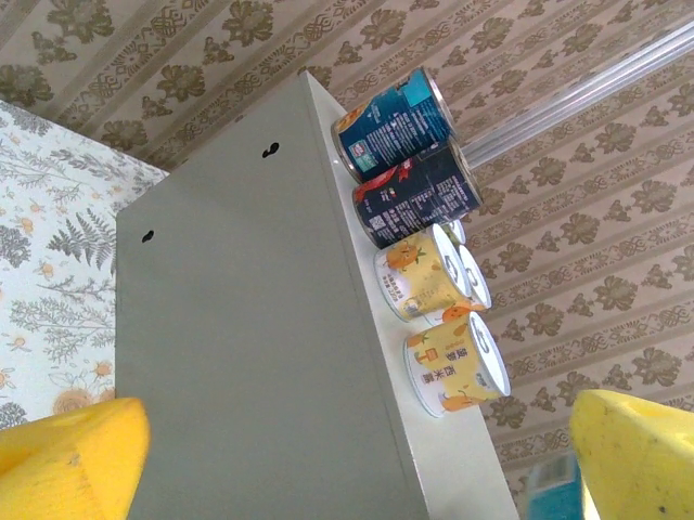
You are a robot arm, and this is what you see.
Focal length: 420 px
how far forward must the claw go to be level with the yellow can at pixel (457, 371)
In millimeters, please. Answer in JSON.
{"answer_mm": 193}
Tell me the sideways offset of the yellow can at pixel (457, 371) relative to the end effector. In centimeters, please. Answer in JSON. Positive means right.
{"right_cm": 8.1}
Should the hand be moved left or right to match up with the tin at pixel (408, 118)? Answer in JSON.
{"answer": "right"}
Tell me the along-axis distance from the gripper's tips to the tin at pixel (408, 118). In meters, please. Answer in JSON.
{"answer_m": 0.358}
